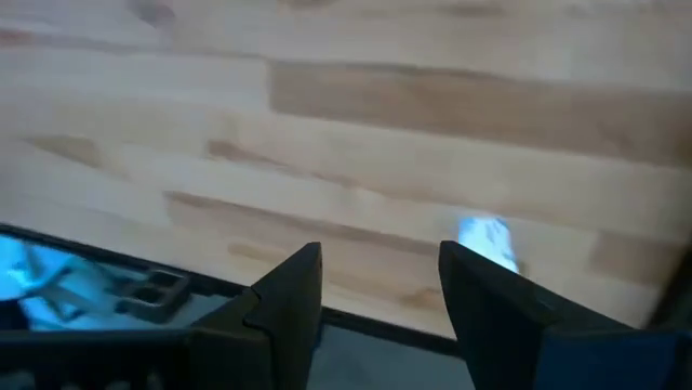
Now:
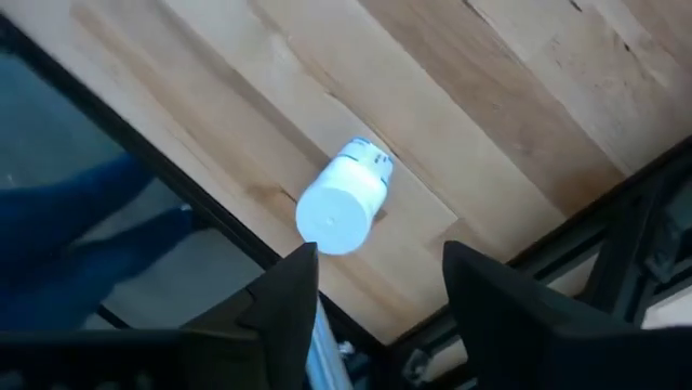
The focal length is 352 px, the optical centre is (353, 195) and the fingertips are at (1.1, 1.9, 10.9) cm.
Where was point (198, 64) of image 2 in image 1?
[317, 236]
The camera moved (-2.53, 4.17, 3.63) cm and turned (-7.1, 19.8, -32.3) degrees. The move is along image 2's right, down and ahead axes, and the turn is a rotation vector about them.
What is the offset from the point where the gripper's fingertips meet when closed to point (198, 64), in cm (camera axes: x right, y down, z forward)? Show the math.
Match in image 1: (317, 236)
Lens distortion: small
With the camera's turn undone = (317, 236) rotated by (7.1, -19.8, 32.3) degrees = (185, 132)
Shift in y = 132 − 64 = 68 px
Pixels from centre = 132 − 195 = -63 px
Depth = (focal length × move down − pixels from centre × move ahead) ÷ shift = (352 × 4.17 − (-63) × 3.63) ÷ 68 = (1467.84 − (-228.69)) ÷ 68 = 1696.53 ÷ 68 = 24.9 cm
Right of the camera = (x − centre x) × depth ÷ focal length = (198 − 353) × 24.9 ÷ 352 = -11.0 cm
Down from the camera = (y − centre y) × depth ÷ focal length = (64 − 195) × 24.9 ÷ 352 = -9.3 cm
Offset = (right, down, depth) − fingertips = (-11.0, -9.3, 24.9) − (1.1, 1.9, 10.9) = (-12.1, -11.2, 14.0) cm
Between the fingers? no
